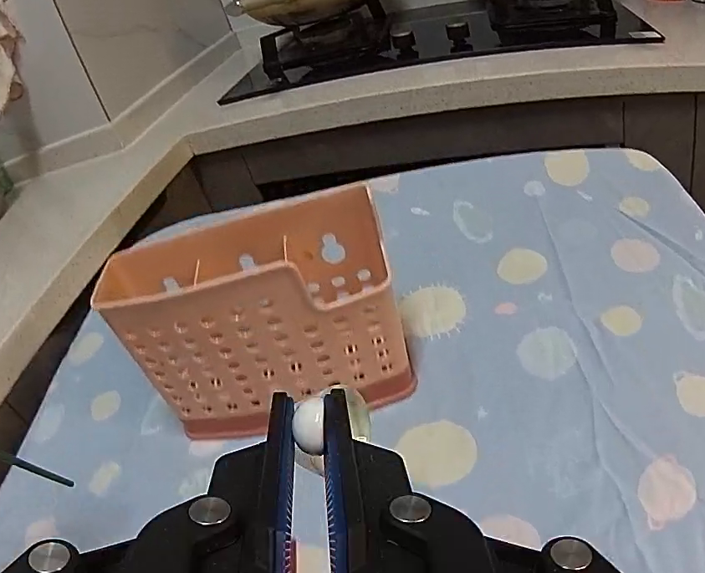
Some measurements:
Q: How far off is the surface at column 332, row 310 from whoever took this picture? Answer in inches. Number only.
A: 12.2
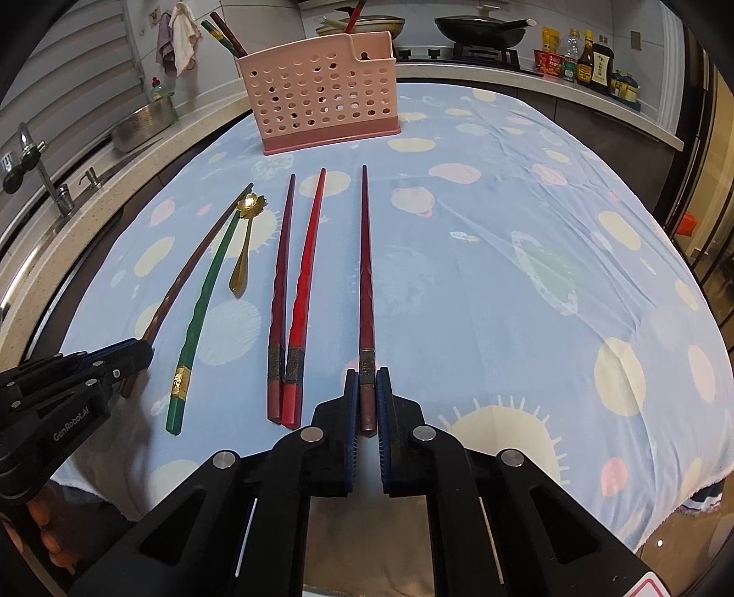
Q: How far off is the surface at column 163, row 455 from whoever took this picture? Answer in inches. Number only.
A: 4.3
